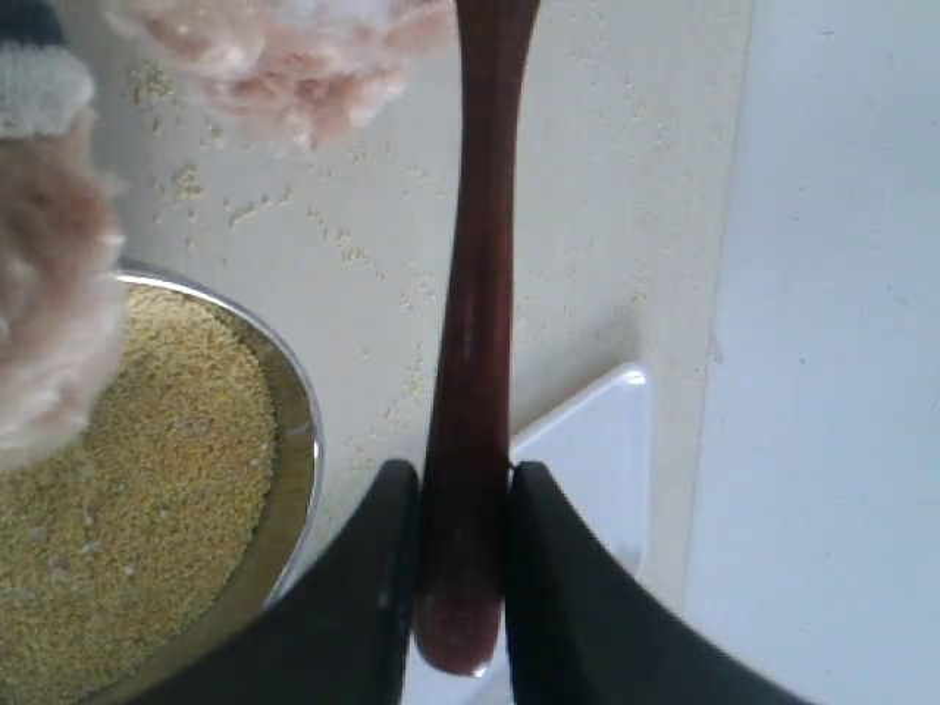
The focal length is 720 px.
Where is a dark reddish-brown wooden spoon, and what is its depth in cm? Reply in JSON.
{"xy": [479, 265], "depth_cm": 11.1}
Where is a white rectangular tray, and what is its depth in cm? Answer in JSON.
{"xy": [589, 441], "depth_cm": 45.5}
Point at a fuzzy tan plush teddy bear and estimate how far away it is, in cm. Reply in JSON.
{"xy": [294, 58], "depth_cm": 15.0}
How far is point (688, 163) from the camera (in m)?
0.449
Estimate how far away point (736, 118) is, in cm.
47.3
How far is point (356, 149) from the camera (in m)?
0.277
